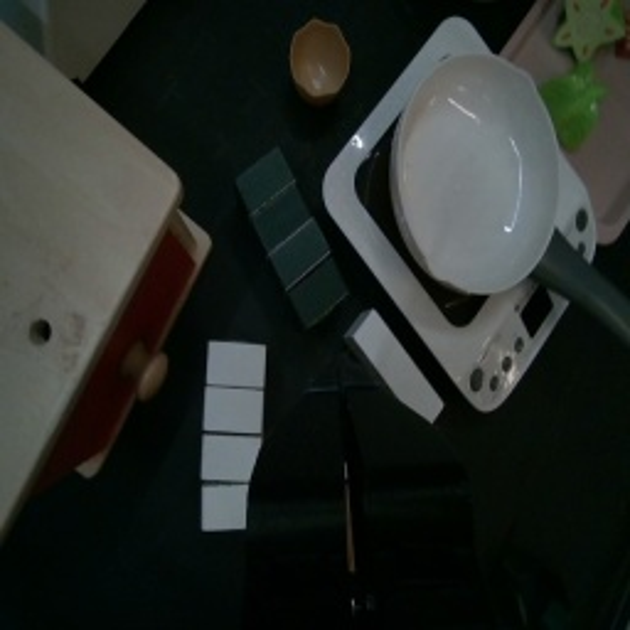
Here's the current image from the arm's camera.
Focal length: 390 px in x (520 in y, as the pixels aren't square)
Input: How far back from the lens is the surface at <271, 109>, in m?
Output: 0.282 m
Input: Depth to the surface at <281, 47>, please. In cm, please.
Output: 28.6 cm
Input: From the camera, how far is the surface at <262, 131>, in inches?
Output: 11.1 in
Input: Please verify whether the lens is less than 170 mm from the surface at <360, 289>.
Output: no
